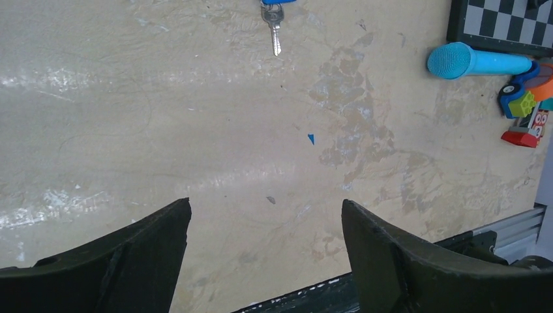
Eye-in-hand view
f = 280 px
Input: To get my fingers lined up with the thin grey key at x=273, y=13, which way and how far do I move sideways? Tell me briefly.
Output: 0.1 cm to the right, roughly.
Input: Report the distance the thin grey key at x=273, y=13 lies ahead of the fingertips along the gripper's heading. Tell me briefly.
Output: 22.3 cm forward.
